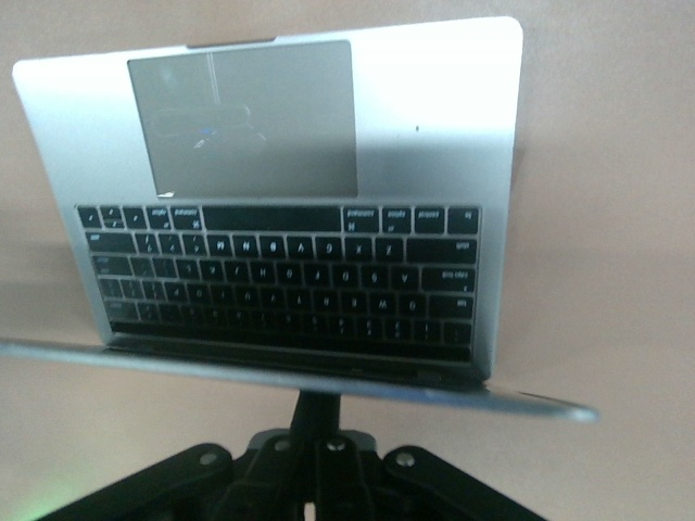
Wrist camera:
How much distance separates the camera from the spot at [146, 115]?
258 millimeters or so.
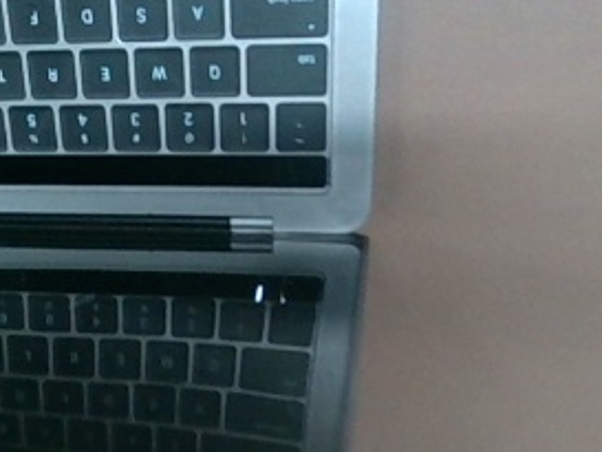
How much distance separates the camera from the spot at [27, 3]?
286 millimeters or so.
